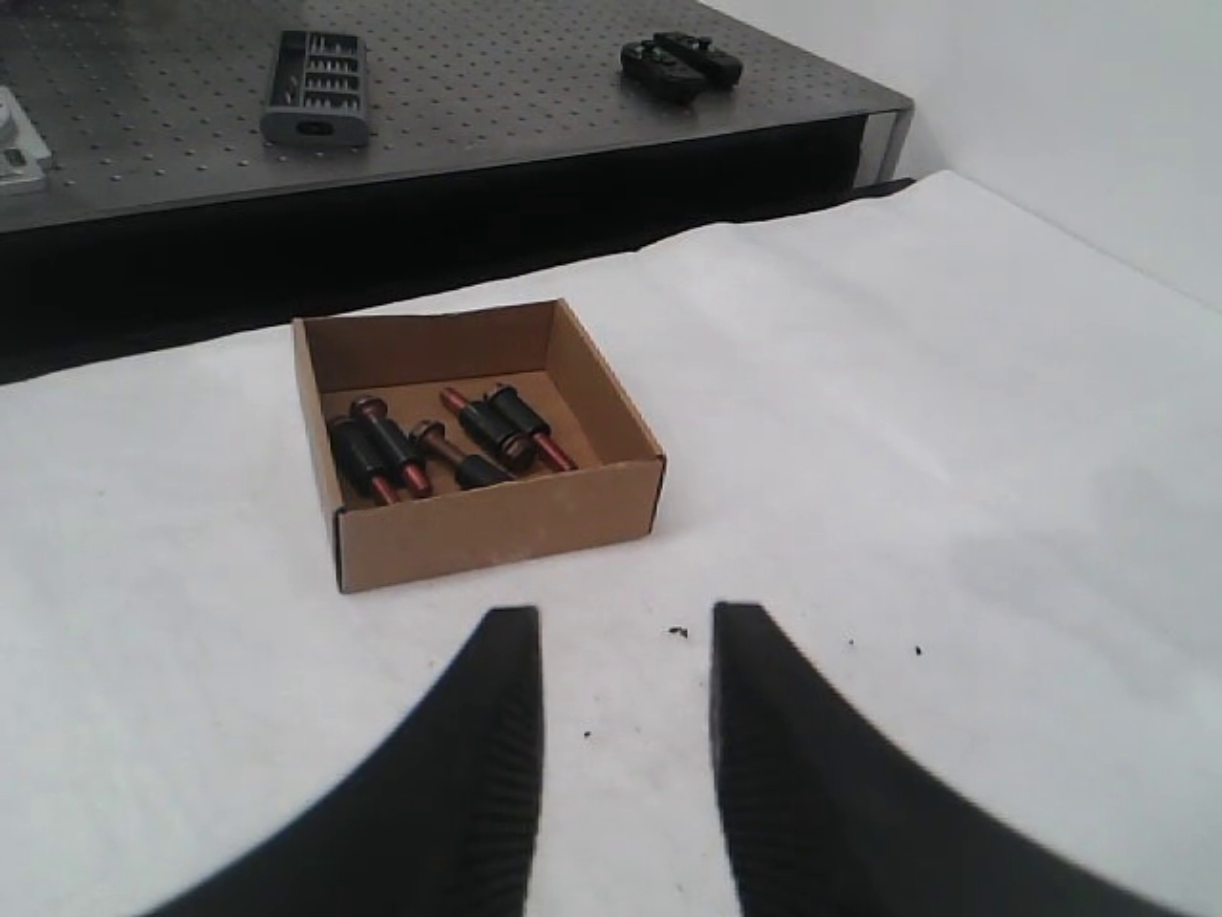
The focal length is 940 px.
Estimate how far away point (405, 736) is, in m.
0.09
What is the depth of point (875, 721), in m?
0.39
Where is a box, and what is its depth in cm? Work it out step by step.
Pixel: (499, 522)
Opposite edges: (313, 459), (628, 399)
Apparent span = sqrt((628 - 313)^2 + (459 - 399)^2) = 321 px
Actual span: about 15.1 cm
Depth = focal length * actual span / apparent span = 940 * 15.1 / 321 = 44.2 cm
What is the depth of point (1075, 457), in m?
0.56
